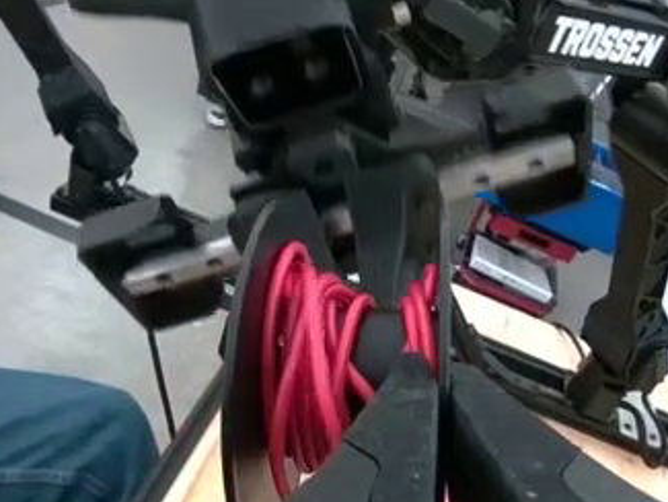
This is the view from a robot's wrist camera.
| the surface at (344, 486) ↔ the surface at (551, 17) distance | 13 in |
| the surface at (128, 116) → the surface at (210, 245) length | 97 in |
| the surface at (518, 188) camera distance | 10 in |
| measured depth of the surface at (350, 217) | 9 in |
| Euclidean the surface at (518, 188)–the surface at (578, 480) | 8 in |
| sensor-to-surface at (551, 17) distance | 13 in |
| distance from camera to the surface at (128, 116) | 100 in |
